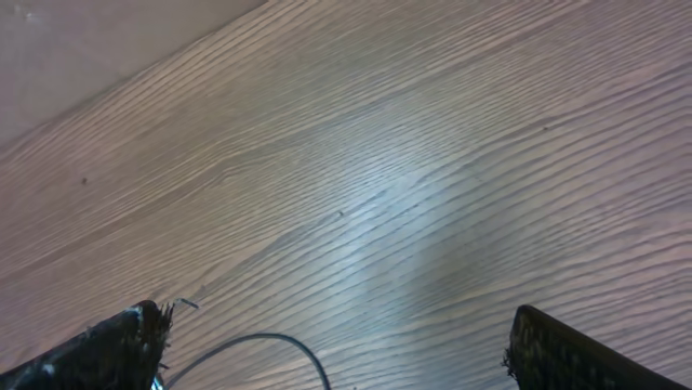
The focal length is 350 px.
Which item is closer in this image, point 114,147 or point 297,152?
point 297,152

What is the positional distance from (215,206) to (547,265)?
0.332 m

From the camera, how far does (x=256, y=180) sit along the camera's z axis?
376 mm

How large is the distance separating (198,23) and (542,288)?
0.447m

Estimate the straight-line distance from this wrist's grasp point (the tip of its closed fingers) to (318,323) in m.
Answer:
0.267

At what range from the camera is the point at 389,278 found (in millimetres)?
335

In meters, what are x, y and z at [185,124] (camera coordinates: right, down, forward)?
(-0.182, -0.080, 0.404)

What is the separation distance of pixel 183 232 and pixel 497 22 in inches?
15.53

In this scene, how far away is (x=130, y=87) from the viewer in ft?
1.401

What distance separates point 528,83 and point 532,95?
1.2 centimetres

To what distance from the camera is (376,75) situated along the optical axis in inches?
14.29

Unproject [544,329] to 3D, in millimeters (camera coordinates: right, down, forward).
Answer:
(47, 31, 80)

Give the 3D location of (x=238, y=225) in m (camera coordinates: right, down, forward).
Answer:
(-0.111, 0.034, 0.374)

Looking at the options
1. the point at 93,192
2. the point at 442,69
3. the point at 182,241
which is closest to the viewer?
the point at 442,69

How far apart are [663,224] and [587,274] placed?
2.91 inches

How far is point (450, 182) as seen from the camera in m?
0.335

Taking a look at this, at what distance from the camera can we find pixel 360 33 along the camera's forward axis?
37.3cm

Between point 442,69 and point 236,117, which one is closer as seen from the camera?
point 442,69

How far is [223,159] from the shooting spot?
0.388 m

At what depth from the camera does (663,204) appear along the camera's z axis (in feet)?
0.970

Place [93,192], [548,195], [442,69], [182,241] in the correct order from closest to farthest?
[548,195], [442,69], [182,241], [93,192]

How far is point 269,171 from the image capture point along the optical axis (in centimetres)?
37.5

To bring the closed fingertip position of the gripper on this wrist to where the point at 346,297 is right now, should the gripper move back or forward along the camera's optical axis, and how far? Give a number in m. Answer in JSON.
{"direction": "forward", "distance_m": 0.247}

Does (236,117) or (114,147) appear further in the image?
(114,147)

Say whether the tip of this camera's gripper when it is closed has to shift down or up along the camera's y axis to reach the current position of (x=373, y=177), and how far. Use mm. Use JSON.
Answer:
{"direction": "up", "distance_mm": 51}

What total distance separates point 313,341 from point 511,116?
28.9 cm

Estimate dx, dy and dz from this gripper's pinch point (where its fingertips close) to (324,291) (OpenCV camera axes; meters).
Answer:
(-0.017, 0.062, 0.252)
